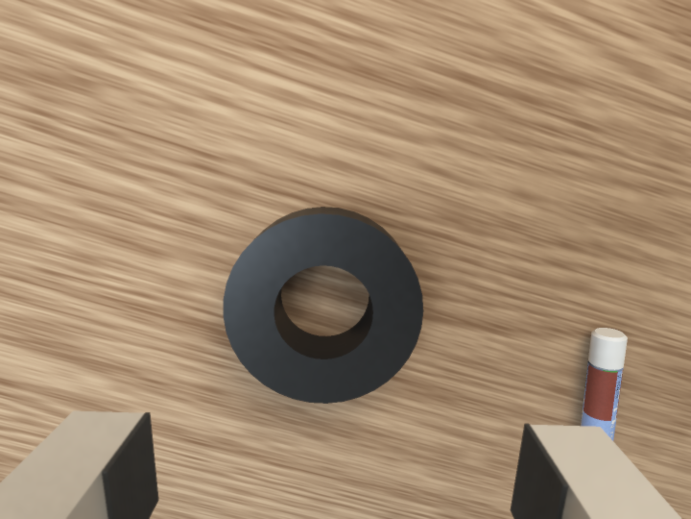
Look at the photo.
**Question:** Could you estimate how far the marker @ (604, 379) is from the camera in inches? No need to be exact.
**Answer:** approx. 6in

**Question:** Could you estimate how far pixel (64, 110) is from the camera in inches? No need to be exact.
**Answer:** approx. 6in

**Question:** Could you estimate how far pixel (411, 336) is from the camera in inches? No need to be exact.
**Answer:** approx. 6in

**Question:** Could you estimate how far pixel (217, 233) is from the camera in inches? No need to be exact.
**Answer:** approx. 6in

